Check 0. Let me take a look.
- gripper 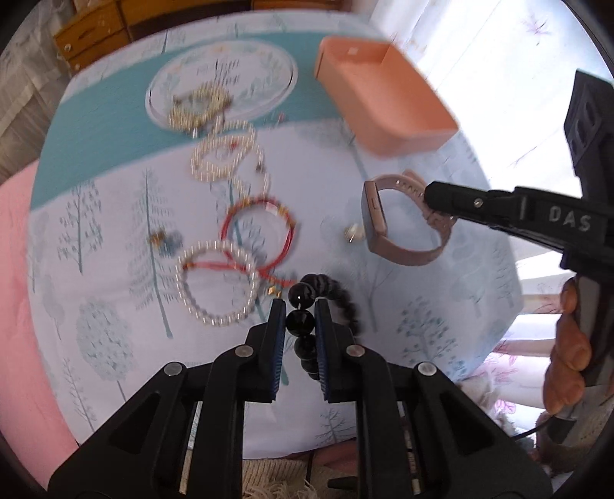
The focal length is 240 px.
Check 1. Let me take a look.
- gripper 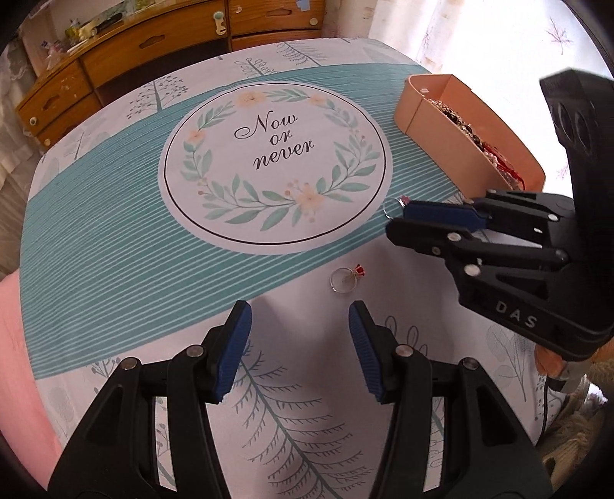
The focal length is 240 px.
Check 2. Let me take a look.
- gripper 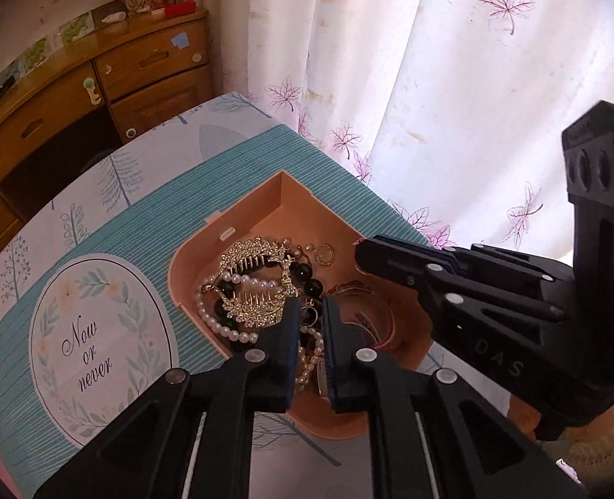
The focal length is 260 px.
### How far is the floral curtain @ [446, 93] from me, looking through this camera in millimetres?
217

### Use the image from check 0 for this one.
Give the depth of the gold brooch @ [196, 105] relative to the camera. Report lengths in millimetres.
210

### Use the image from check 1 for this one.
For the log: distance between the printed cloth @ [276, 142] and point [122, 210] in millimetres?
143

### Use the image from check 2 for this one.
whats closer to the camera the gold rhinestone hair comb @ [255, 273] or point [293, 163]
gold rhinestone hair comb @ [255, 273]

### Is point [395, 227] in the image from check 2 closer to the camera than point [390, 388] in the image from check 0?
nope

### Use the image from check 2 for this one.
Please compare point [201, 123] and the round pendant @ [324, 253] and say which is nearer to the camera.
round pendant @ [324, 253]

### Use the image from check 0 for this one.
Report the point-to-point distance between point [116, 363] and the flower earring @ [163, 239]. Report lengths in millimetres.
129

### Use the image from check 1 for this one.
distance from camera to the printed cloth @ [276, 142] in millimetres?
186

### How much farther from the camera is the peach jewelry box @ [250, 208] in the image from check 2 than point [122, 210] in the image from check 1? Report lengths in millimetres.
60

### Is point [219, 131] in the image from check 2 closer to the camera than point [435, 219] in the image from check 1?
nope

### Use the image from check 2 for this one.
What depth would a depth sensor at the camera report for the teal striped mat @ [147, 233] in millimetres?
227

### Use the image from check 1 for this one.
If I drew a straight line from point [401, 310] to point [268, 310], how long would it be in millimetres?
84

